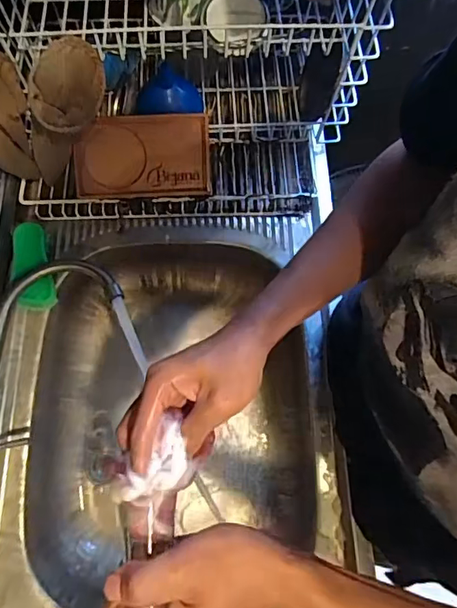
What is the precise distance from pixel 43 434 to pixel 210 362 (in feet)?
1.544

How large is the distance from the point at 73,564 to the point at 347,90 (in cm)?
74.8

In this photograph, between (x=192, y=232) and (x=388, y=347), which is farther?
(x=192, y=232)

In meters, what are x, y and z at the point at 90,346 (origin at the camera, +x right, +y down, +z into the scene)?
(-0.227, 0.062, 0.809)

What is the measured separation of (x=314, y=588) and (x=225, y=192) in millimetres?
513

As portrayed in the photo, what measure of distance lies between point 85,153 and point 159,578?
52.4 centimetres

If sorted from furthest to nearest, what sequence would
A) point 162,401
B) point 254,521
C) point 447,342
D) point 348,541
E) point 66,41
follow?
point 254,521 → point 348,541 → point 66,41 → point 162,401 → point 447,342

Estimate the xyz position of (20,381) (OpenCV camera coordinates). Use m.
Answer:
(-0.280, 0.097, 0.669)

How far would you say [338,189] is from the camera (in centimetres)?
105.0

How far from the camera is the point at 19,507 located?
648mm

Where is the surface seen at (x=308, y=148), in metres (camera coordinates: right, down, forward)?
(0.131, -0.258, 0.759)

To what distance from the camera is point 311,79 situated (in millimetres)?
715

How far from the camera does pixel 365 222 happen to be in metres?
0.422

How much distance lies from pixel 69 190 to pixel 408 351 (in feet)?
1.752

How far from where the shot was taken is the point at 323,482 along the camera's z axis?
676 millimetres

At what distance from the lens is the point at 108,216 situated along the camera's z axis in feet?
2.349

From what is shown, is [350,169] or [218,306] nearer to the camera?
[218,306]

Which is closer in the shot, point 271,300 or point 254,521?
point 271,300

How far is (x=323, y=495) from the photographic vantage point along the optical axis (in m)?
0.677

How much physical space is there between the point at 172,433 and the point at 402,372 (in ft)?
0.602

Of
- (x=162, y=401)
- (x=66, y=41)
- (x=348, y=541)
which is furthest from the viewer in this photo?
(x=348, y=541)

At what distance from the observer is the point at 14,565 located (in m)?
0.647

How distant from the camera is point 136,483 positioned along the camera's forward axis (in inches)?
14.56
